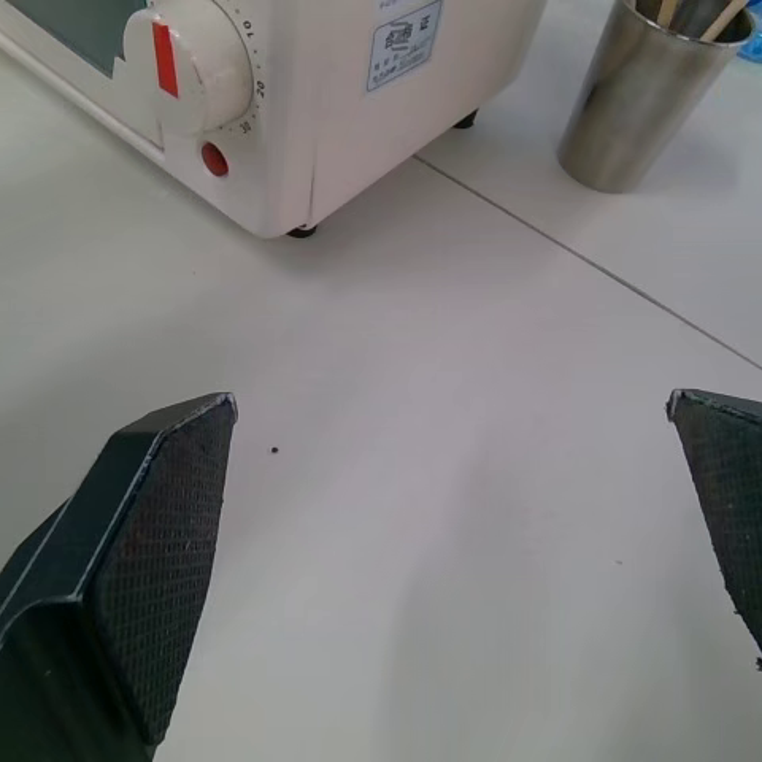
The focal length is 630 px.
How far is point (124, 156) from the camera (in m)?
0.28
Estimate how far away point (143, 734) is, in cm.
6.7
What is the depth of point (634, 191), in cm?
34.2
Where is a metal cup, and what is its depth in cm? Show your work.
Location: (650, 88)
Edges: (599, 43), (690, 113)
Size in the image = √((690 − 599)² + (113 − 43)²) = 115 px
True size ≈ 5.5 cm
Depth = focal length × true size / size in the image = 630 × 5.5 / 115 = 30.1 cm
